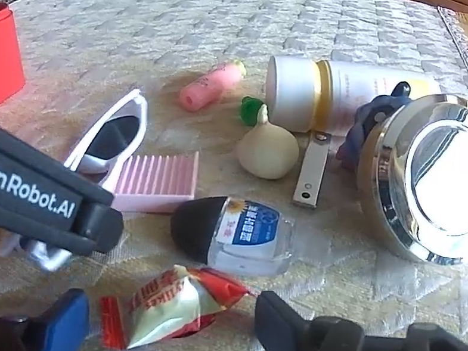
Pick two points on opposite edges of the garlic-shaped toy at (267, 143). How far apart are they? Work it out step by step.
Physical size: about 2.9 cm
Endpoints: (246, 133), (299, 159)
Apparent size = sqrt((299 - 246)^2 + (159 - 133)^2) = 59 px
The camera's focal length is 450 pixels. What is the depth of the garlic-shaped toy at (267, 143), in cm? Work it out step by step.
Depth = focal length * physical size / apparent size = 450 * 2.9 / 59 = 22.1 cm
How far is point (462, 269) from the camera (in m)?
0.18
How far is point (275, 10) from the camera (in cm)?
43.5
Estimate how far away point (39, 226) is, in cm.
9.7
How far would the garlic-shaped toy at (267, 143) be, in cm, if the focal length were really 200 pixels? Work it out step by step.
Depth = focal length * physical size / apparent size = 200 * 2.9 / 59 = 9.8 cm
